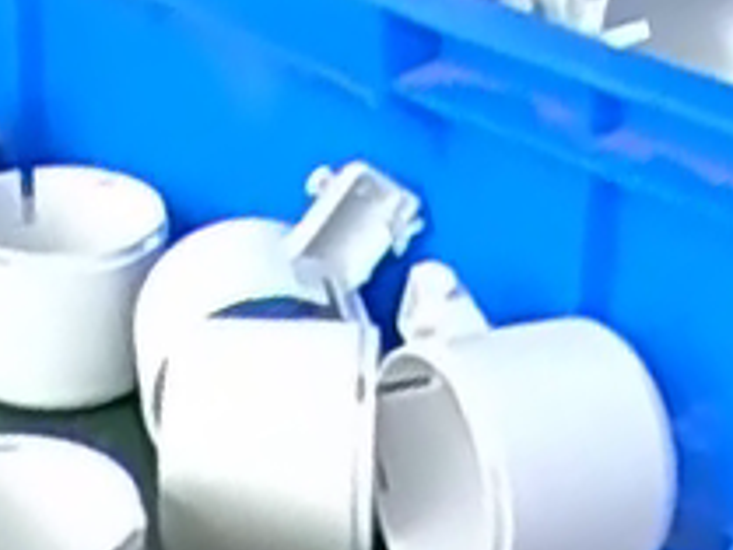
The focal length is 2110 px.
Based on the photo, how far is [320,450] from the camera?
0.458 metres

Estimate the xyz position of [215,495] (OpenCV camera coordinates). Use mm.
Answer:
(-33, 48, 459)

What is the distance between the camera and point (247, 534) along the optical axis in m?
0.467

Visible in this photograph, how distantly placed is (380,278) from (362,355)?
0.160ft

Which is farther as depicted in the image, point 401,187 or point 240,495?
point 401,187

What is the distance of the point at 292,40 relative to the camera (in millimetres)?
504

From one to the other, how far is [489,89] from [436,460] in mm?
85

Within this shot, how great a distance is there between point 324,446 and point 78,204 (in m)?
0.157

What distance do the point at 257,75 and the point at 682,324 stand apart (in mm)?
167

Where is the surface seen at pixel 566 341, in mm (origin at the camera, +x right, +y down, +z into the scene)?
(43, 14, 451)

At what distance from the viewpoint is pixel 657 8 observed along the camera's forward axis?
472 mm

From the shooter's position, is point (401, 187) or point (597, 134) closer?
point (597, 134)

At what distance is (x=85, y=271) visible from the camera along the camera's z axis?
53.4 centimetres

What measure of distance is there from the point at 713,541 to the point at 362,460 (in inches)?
3.16

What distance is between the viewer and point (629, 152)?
457 mm

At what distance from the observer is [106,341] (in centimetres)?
54.3

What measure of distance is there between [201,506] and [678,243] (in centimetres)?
12.0

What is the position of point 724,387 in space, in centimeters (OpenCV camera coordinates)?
(8.4, 2.6, 49.6)

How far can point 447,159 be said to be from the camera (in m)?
0.502

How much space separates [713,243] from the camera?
0.464 metres
